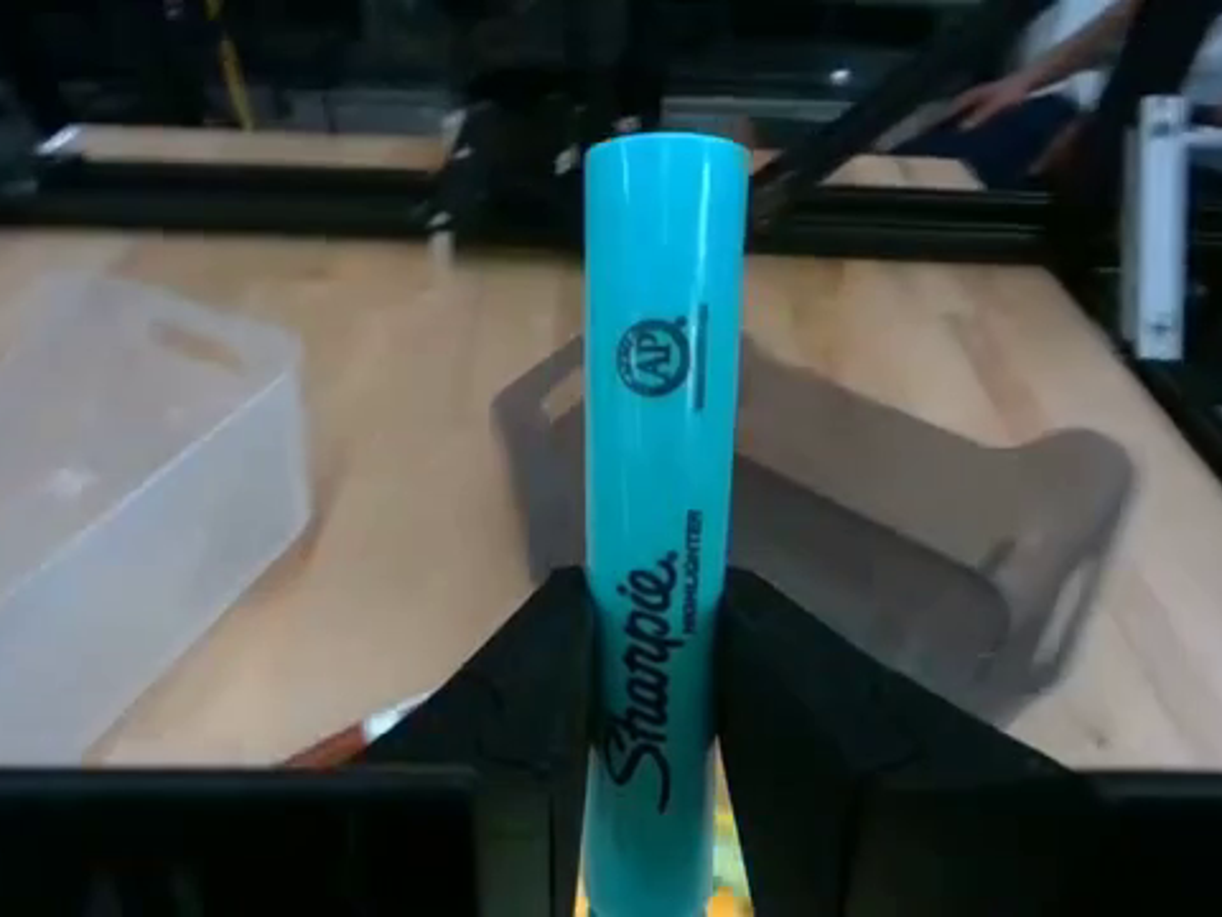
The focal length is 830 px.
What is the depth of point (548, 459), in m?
0.31
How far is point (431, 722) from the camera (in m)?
0.07
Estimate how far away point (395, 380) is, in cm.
43.3
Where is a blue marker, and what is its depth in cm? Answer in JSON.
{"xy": [663, 177], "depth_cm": 8.2}
